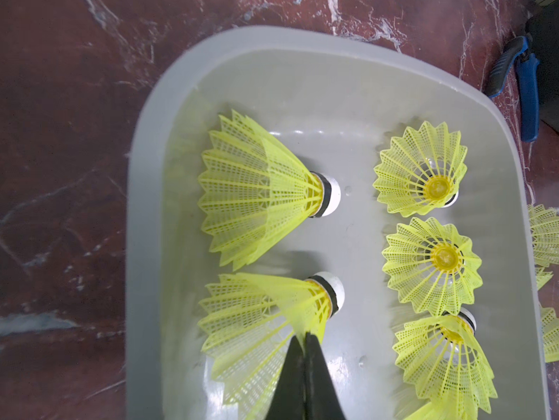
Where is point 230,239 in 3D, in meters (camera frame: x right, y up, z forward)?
(-0.022, -0.013, 0.114)

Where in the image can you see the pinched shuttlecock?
[254, 321]

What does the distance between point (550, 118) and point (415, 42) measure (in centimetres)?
28.9

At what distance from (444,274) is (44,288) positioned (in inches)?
9.20

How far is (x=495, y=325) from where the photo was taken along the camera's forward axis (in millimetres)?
187

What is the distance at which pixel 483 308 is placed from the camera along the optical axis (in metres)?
0.193

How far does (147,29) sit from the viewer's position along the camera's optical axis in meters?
0.136

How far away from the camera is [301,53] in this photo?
10.1 cm

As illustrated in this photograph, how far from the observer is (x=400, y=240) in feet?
0.590

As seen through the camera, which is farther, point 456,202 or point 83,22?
point 456,202

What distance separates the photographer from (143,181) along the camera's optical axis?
7.5 cm

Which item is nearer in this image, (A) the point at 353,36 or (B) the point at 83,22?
(B) the point at 83,22

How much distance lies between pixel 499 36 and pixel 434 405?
42.4 centimetres

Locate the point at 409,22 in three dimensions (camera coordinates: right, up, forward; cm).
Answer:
(13.0, 17.3, 22.3)

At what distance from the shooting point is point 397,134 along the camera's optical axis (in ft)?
0.588

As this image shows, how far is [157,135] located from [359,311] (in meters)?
0.164

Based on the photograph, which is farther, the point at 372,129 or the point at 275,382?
the point at 372,129

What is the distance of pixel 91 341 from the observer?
0.119 m
